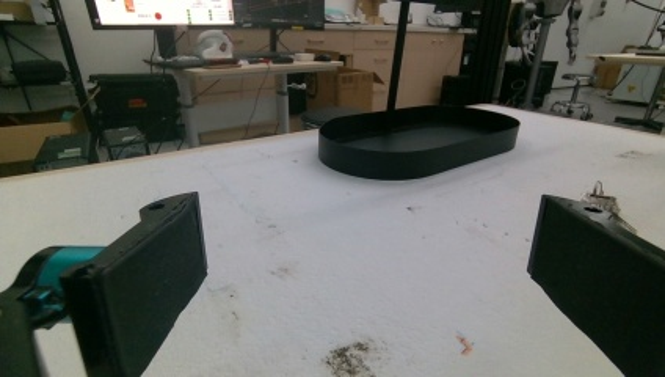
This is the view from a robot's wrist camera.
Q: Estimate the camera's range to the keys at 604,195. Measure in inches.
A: Approx. 13.6 inches.
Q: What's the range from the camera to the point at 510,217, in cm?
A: Approx. 29.2 centimeters.
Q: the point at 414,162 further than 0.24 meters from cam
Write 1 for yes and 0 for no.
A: 1
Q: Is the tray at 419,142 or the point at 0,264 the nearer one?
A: The point at 0,264.
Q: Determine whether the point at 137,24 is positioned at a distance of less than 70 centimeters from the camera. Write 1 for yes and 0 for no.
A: 0
